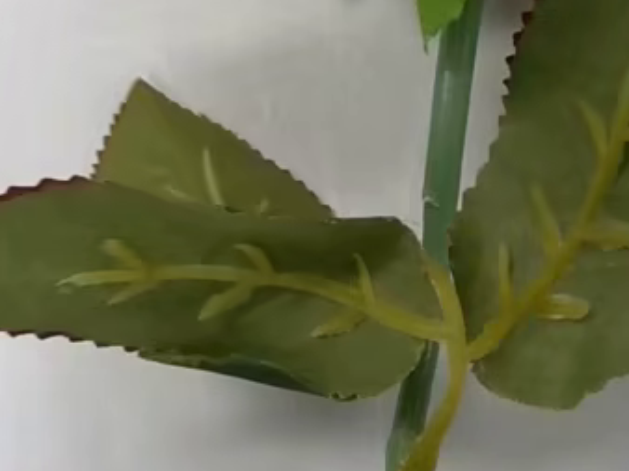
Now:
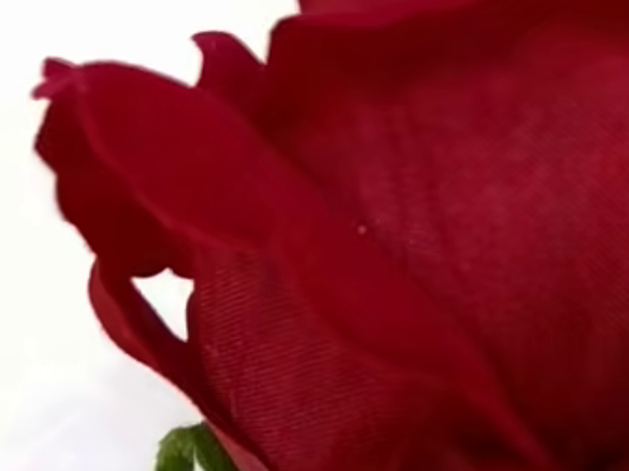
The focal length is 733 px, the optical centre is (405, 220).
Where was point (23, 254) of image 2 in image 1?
out of view
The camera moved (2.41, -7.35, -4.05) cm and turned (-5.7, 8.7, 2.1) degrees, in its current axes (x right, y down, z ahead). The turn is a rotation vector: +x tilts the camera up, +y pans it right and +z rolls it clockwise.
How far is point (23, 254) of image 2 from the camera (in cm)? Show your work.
In image 1: out of view, so can't triangulate
Depth by eye ≈ 16.9 cm
